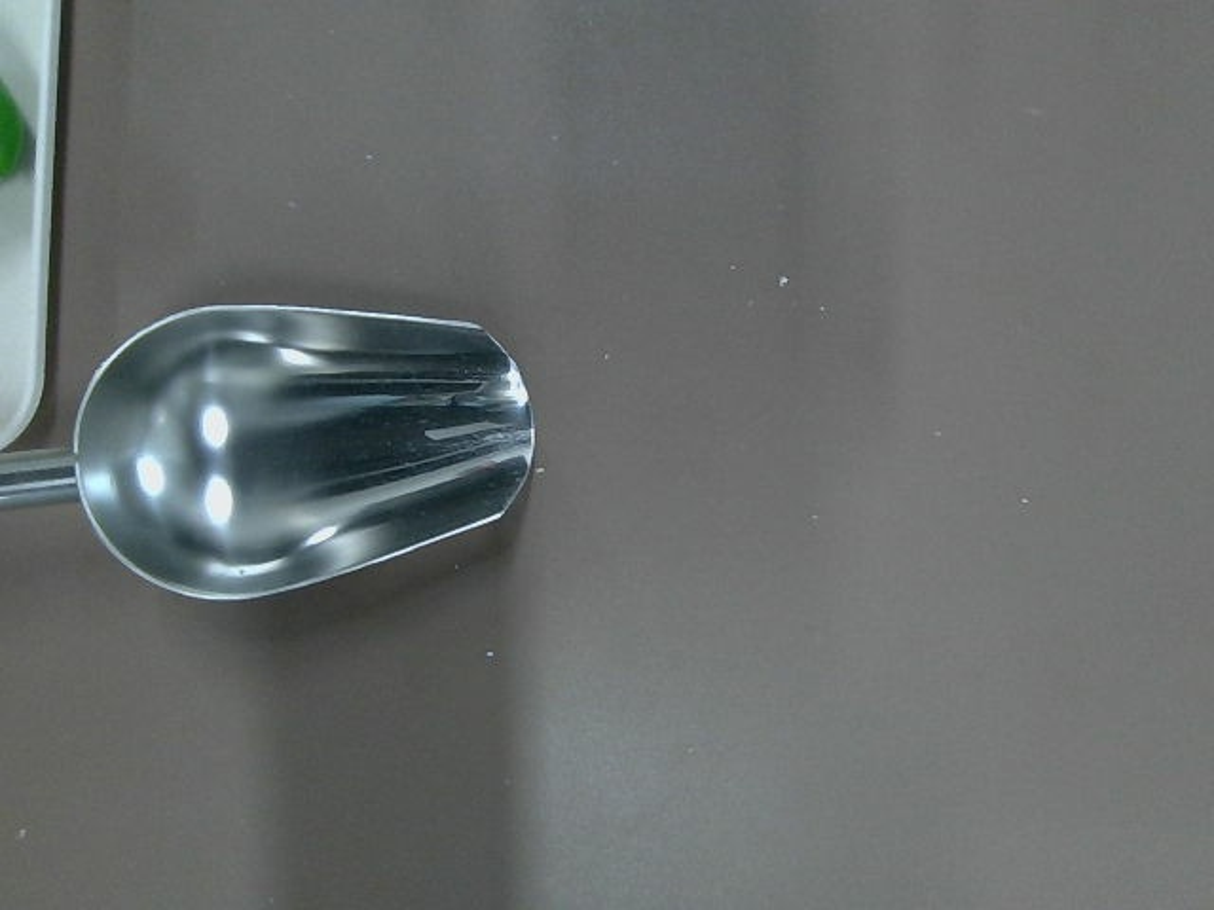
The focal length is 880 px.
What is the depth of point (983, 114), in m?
0.319
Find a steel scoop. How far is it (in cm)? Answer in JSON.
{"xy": [268, 450], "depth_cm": 31.0}
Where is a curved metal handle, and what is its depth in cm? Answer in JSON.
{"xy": [35, 478], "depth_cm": 28.1}
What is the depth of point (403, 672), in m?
0.330
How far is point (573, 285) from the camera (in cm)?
32.5
